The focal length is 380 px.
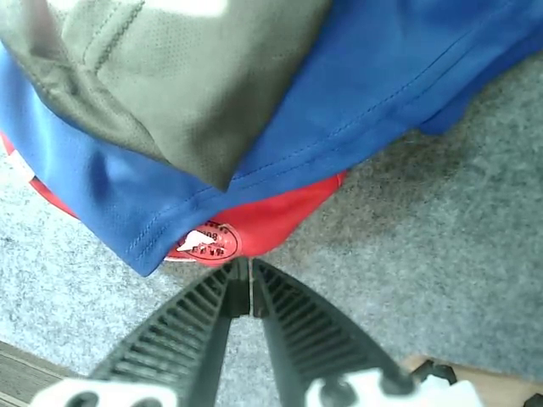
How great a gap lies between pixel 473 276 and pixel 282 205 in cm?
10.4

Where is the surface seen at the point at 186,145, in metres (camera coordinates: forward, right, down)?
(0.132, -0.029, -0.020)

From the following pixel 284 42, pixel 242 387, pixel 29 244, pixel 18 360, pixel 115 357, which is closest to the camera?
pixel 115 357

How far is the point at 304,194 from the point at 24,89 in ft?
0.43

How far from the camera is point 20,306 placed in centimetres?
27.1

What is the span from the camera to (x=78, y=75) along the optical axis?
0.479 feet

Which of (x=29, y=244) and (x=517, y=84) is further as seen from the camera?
(x=29, y=244)

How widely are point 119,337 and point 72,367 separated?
44mm

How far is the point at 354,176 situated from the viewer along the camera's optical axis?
20.5 centimetres

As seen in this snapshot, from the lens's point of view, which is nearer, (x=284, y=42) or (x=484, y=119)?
(x=284, y=42)

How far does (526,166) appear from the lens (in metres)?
0.18

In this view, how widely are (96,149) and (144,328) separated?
0.10 m

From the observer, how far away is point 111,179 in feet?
0.57

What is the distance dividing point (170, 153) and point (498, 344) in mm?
187

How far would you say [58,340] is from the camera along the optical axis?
0.874ft

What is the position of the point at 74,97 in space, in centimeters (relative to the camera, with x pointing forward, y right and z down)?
(14.3, -7.3, -4.0)

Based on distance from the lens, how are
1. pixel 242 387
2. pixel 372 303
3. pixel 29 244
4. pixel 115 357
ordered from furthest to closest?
pixel 29 244, pixel 242 387, pixel 372 303, pixel 115 357

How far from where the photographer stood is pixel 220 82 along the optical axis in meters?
0.12

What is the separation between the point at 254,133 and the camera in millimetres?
139

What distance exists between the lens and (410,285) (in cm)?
20.3

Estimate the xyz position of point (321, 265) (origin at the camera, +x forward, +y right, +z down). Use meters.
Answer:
(0.216, 0.029, 0.035)

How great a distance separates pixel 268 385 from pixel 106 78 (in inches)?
7.57

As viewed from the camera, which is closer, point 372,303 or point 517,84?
point 517,84
